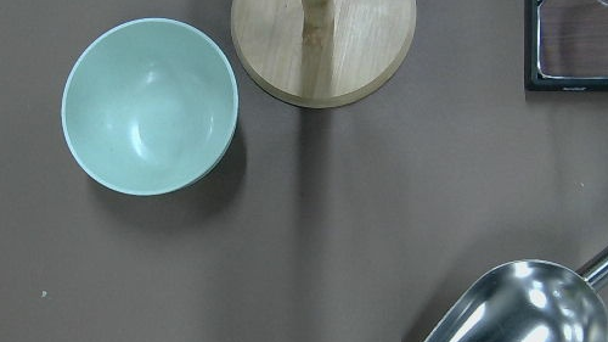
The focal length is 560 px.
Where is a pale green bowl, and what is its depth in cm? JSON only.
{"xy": [151, 95], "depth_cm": 46.4}
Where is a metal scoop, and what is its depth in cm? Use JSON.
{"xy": [523, 340], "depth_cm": 40.0}
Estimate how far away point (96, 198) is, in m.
0.472
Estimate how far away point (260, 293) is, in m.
0.447
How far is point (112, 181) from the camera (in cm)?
42.0
